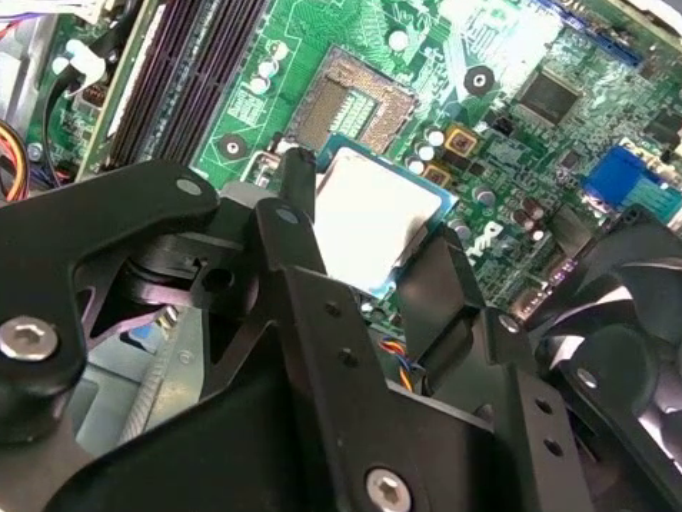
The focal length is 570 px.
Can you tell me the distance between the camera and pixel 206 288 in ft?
0.36

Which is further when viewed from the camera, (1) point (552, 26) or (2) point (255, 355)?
(1) point (552, 26)

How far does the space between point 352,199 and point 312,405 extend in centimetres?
8.4

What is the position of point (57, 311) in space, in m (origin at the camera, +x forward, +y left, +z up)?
(0.069, 0.035, -0.007)

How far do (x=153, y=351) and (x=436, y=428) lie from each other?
0.25m

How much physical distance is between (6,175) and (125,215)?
183 millimetres

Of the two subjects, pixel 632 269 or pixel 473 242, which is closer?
pixel 632 269

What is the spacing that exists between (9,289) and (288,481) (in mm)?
41

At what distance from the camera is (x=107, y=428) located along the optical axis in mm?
295

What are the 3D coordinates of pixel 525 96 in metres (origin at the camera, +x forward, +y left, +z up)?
(0.232, -0.075, 0.065)

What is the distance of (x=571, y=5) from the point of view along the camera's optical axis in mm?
182

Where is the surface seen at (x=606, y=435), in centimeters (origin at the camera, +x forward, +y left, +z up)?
(10.8, -5.0, -3.4)

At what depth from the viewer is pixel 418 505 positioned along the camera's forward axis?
0.209 feet

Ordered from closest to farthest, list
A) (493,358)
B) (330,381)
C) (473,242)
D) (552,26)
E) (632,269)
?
(330,381) < (493,358) < (632,269) < (552,26) < (473,242)

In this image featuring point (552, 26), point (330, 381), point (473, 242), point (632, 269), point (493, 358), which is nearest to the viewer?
point (330, 381)

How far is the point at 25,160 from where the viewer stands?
0.704 feet

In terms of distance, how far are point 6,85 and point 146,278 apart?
0.597ft

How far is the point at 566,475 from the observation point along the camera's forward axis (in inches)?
3.24

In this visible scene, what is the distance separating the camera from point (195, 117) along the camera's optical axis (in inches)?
9.18

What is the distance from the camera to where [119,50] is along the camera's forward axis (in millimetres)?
206

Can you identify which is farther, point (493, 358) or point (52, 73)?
point (52, 73)

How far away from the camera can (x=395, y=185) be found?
5.76 inches
